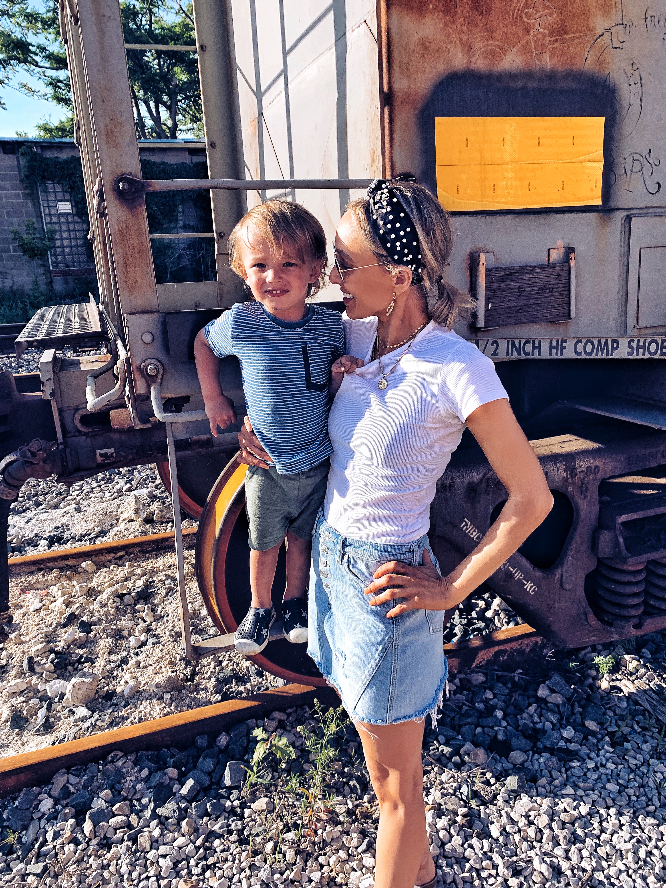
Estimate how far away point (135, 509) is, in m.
5.230
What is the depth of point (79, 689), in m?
3.109
